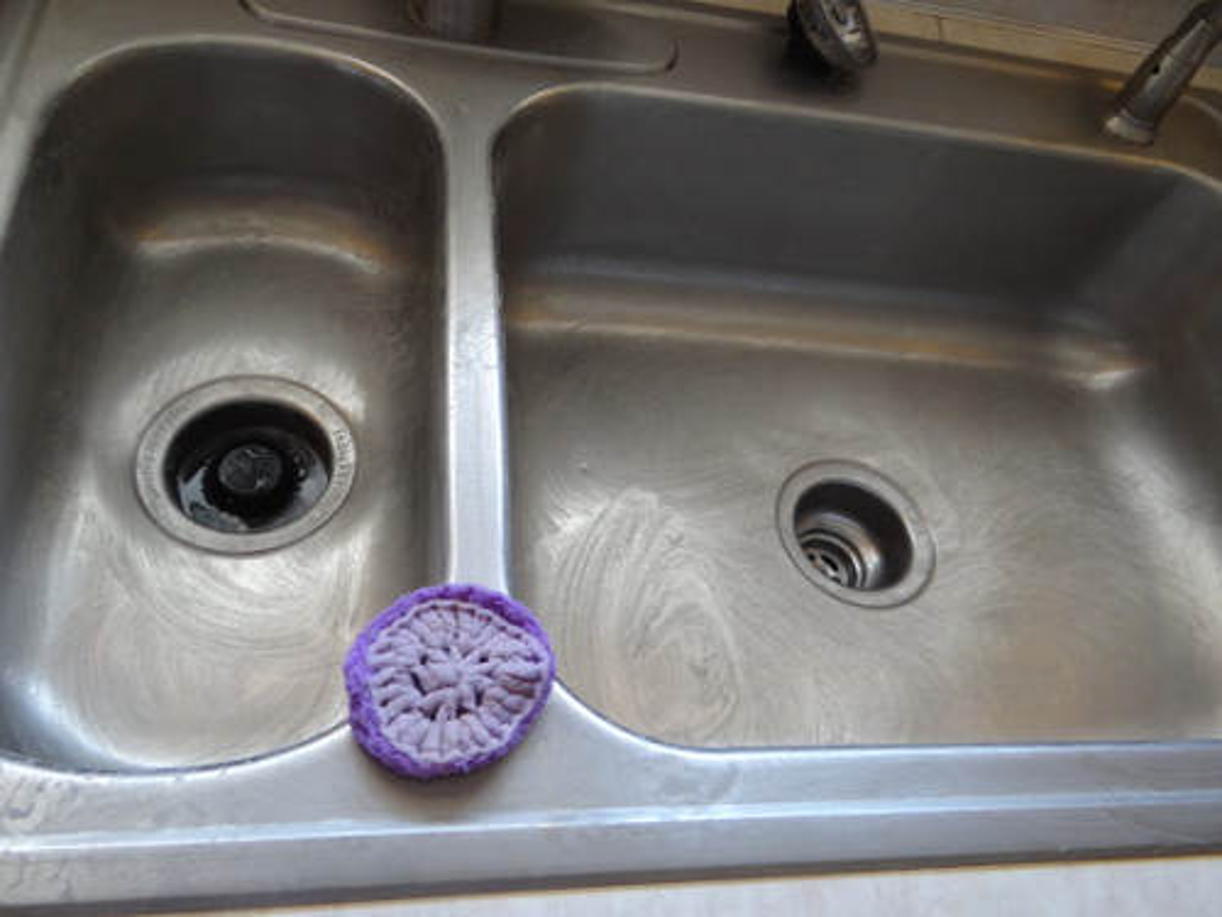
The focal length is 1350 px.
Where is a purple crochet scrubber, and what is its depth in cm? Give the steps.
Location: (448, 681)
Opposite edges: (353, 729), (543, 632)
Size in the image = √((543 - 353)² + (729 - 632)²) = 213 px
True size ≈ 8.8 cm
Distance = focal length · true size / size in the image = 1350 · 8.8 / 213 = 55.8 cm
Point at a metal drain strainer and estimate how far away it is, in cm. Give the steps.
Location: (854, 534)
Opposite edges: (788, 482), (922, 588)
Size in the image = √((922 - 788)² + (588 - 482)²) = 171 px
True size ≈ 10.4 cm
Distance = focal length · true size / size in the image = 1350 · 10.4 / 171 = 82.1 cm
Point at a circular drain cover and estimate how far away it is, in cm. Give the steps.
Location: (245, 465)
Opposite edges: (138, 478), (355, 451)
Size in the image = √((355 - 138)² + (478 - 451)²) = 219 px
True size ≈ 12.0 cm
Distance = focal length · true size / size in the image = 1350 · 12.0 / 219 = 74.0 cm
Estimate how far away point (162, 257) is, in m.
0.773
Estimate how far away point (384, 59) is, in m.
0.735
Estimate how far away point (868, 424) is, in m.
0.853
